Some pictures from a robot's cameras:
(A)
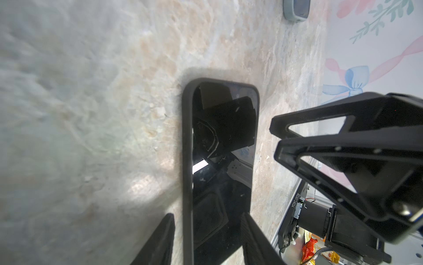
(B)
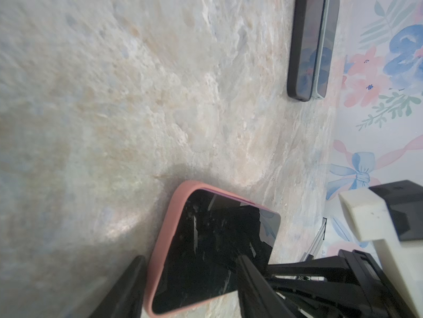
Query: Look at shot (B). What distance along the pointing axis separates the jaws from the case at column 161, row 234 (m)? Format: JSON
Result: {"answer_m": 0.011}
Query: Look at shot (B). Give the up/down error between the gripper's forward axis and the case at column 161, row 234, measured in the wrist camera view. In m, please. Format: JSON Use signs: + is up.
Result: {"up_m": 0.010}
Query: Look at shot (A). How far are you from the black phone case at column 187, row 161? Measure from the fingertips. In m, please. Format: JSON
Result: {"answer_m": 0.038}
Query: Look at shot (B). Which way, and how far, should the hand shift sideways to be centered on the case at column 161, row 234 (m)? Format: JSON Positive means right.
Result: {"right_m": -0.015}
